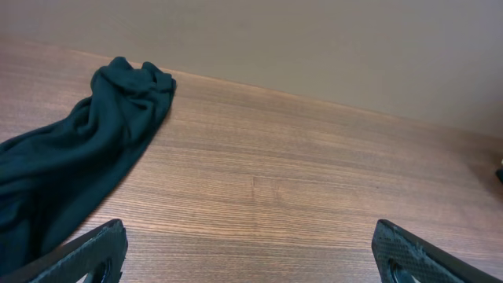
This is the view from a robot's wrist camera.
Along the approach axis only, how far from the fingertips to the black fabric at (67, 161) in millimetres? Answer in JSON. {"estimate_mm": 154}
Give the horizontal offset in the image from the fingertips to the black fabric at (67, 161). Give it in millimetres. Answer in JSON. Count right as positive. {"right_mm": -191}
